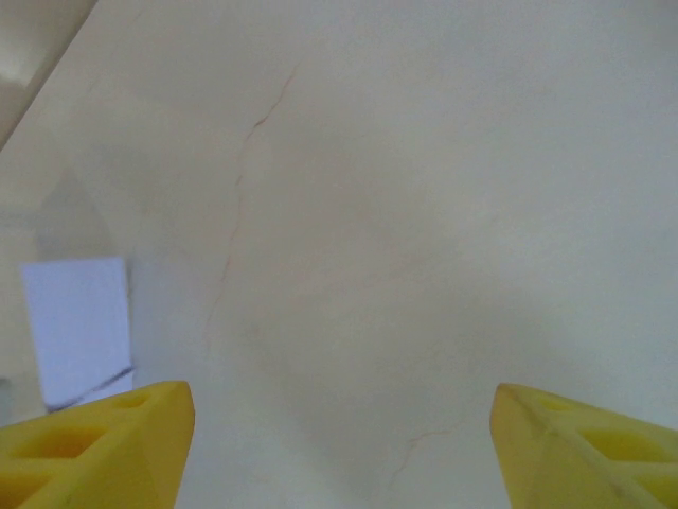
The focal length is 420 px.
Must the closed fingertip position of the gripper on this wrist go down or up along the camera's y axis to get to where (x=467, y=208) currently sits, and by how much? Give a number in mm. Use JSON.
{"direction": "up", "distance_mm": 55}

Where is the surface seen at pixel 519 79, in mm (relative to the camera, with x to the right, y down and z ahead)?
(79, -76, 179)

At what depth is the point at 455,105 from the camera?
0.643ft

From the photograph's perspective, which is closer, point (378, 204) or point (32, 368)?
point (378, 204)

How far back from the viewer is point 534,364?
0.176 meters

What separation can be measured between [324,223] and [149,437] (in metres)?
0.175

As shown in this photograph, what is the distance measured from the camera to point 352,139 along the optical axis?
0.229 m

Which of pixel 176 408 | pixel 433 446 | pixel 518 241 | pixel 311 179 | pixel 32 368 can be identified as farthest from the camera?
pixel 32 368

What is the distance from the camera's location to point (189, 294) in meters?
0.314

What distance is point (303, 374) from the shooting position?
0.250 m

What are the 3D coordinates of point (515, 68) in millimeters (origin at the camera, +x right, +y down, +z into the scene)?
(78, -81, 180)

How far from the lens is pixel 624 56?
15.8 cm

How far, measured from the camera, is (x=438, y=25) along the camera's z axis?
201 mm

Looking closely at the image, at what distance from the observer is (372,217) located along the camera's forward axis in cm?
22.2

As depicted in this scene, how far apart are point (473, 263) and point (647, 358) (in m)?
0.074

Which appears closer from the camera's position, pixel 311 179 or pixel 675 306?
pixel 675 306

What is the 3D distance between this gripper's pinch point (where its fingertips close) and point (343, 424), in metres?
0.152

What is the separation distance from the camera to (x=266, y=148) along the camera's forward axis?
26.7 cm

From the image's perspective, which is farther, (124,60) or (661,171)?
(124,60)

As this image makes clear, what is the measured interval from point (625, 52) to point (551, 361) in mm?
124

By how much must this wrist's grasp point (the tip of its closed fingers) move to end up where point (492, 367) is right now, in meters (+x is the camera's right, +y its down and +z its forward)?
(0.068, 0.017, 0.092)

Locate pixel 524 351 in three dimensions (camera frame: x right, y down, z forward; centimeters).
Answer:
(8.1, 4.2, 17.8)

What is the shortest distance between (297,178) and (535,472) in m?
0.206

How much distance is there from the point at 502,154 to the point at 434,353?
9.8cm

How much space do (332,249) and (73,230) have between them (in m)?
0.333

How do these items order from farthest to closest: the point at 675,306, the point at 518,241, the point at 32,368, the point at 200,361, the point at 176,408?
the point at 32,368, the point at 200,361, the point at 518,241, the point at 675,306, the point at 176,408

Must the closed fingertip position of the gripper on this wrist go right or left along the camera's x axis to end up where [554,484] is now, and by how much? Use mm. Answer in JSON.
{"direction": "right", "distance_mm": 35}
